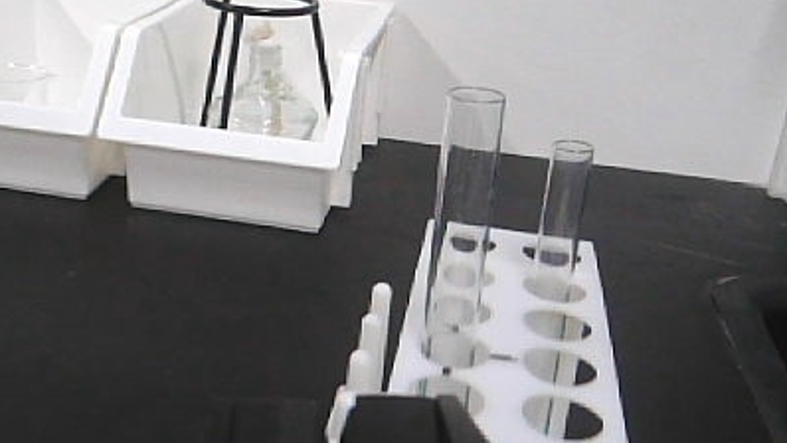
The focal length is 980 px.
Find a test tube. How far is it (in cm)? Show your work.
Location: (473, 109)
Edges: (445, 366), (477, 88)
Apparent span = √((477 - 445)² + (366 - 88)²) = 280 px
Actual span ≈ 9.0 cm
Distance from the camera = focal length × actual span / apparent span = 980 × 9.0 / 280 = 31.5 cm
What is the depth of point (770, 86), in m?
0.76
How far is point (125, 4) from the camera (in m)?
0.80
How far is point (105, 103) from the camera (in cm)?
61.3
